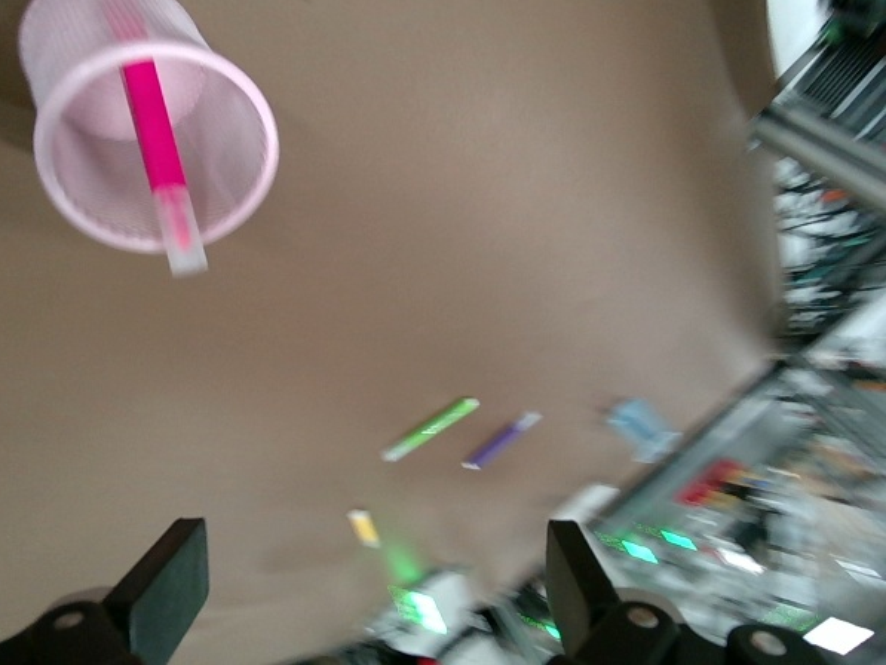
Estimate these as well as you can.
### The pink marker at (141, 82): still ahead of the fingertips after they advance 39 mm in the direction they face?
yes

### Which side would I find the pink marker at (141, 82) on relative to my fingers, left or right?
left

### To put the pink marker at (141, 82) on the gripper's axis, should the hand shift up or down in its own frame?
up

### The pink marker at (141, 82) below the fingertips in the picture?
no

